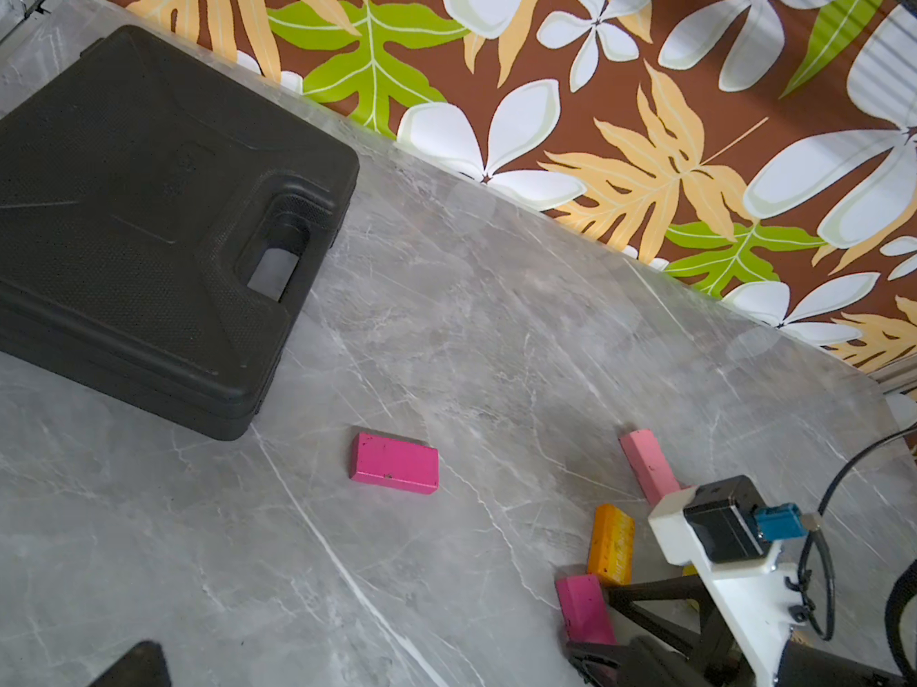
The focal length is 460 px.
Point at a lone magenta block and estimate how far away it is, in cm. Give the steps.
Pixel: (395, 463)
Edges: (350, 453), (439, 469)
Size in pixels = sqrt((439 - 350)**2 + (469 - 453)**2) = 90 px
Real size ~ 6.4 cm
Depth = focal length * real size / size in pixels = 460 * 6.4 / 90 = 32.7 cm
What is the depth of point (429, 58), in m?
0.46
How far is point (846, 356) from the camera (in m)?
0.72
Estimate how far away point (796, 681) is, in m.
0.23
